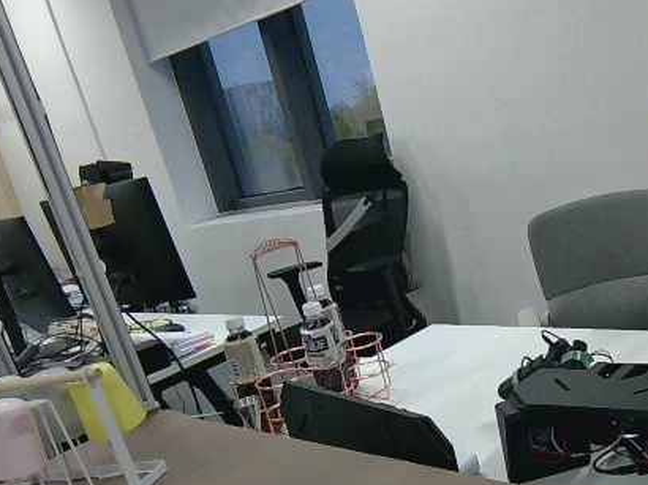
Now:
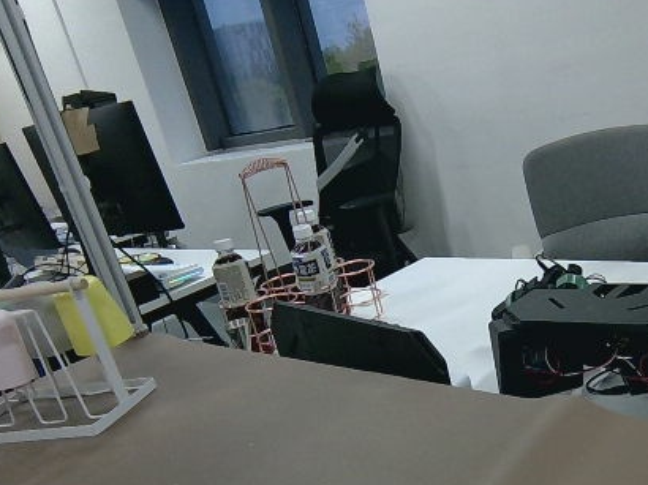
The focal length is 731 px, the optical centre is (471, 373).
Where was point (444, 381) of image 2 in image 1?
[452, 467]
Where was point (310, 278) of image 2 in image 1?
[319, 354]
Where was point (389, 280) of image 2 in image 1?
[397, 348]
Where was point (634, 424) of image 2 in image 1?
out of view
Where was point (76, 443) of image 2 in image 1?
out of view
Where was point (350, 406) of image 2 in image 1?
out of view
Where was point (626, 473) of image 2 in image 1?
out of view
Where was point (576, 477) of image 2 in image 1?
out of view
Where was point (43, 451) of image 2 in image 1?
out of view
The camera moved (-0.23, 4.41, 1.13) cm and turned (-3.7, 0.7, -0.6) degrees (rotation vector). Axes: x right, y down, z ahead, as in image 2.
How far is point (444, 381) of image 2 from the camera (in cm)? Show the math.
In image 1: (452, 467)
Lens distortion: small
With the camera's turn undone = (452, 467) rotated by (3.7, -0.7, 0.6) degrees = (442, 419)
Disparity in y = 419 - 381 = 38 px
Pixels from centre = 419 - 373 = 46 px
Depth = (focal length * move down - pixels from centre * move ahead) / disparity = (731 * 4.41 - 46 * 1.13) / 38 = (3223.71 - 51.98) / 38 = 3171.73 / 38 = 83.5 cm
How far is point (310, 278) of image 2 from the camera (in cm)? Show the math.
In image 1: (319, 354)
Lens distortion: small
With the camera's turn undone = (319, 354) rotated by (3.7, -0.7, 0.6) degrees = (310, 305)
Disparity in y = 305 - 278 = 27 px
Pixels from centre = 305 - 373 = -68 px
Depth = (focal length * move down - pixels from centre * move ahead) / disparity = (731 * 4.41 - (-68) * 1.13) / 27 = (3223.71 - (-76.84)) / 27 = 3300.55 / 27 = 122.2 cm
